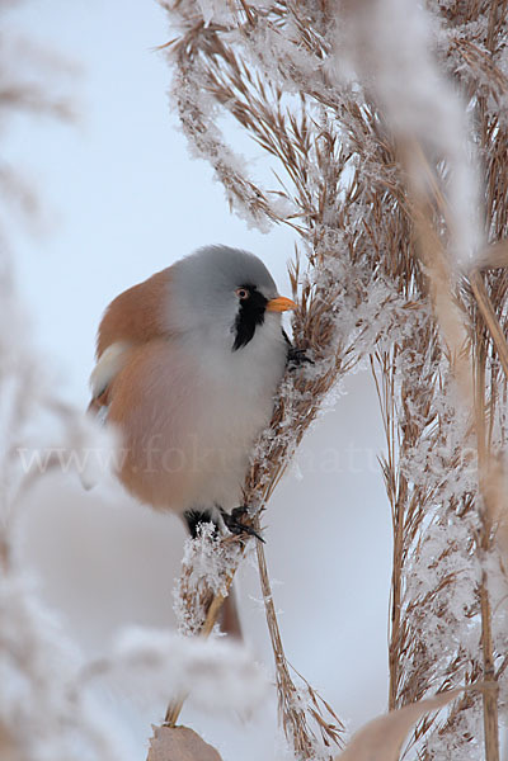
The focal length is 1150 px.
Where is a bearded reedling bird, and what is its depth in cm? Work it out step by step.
Position in the image: (193, 379)
Endpoints: (189, 532), (212, 246)
Size in pixels = √((212 - 189)² + (532 - 246)²) = 287 px
Real size ≈ 7.5 cm
Distance from the camera = focal length × real size / size in pixels = 1150 × 7.5 / 287 = 30.1 cm
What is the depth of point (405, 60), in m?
0.199
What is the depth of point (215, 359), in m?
0.298
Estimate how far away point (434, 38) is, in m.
0.229
